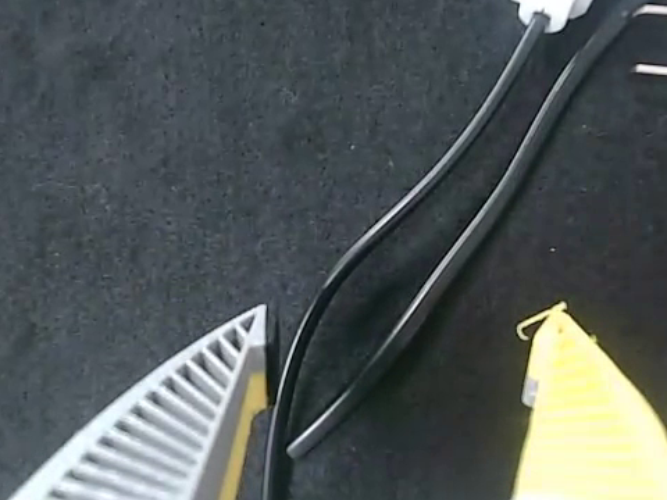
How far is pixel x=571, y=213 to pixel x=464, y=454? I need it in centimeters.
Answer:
They're about 5.7 centimeters apart.
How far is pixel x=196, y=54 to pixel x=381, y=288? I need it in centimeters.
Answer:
They're about 7.6 centimeters apart.
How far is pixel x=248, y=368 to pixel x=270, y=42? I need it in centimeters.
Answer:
They're about 8.6 centimeters apart.
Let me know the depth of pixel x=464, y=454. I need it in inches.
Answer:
Approximately 5.5 inches.
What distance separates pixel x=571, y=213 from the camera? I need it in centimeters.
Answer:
Depth: 14.0 centimeters.
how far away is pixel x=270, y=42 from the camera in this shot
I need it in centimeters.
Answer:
Around 15.6 centimeters.
